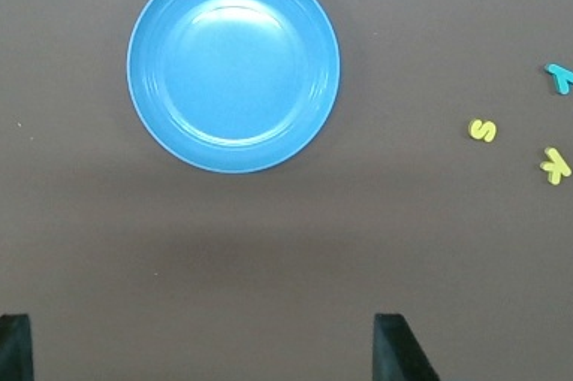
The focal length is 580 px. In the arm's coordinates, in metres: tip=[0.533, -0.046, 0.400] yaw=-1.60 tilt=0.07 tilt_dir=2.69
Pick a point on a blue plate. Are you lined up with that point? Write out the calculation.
Blue plate: pixel (234, 66)
Where the gripper would land: (242, 111)
Error right in the picture ≈ -0.006 m
Error up in the picture ≈ 0.044 m
Picture right, in the arm's axes = (cos(yaw), sin(yaw)) = (cos(-1.60), sin(-1.60)) = (-0.029, -1.000)
Picture up, in the arm's axes = (-sin(yaw), cos(yaw)) = (1.000, -0.029)
Move = error right × picture right + error up × picture up = -0.006 × (-0.029, -1.000) + 0.044 × (1.000, -0.029) = (0.044, 0.005) m
Target = tip + move = (0.533, -0.046) + (0.044, 0.005) = (0.577, -0.041) m
Distance to move = √(0.044² + 0.005²) = 0.044 m
Lined up (within 0.02 m)? 0.044 ≥ 0.02, so no
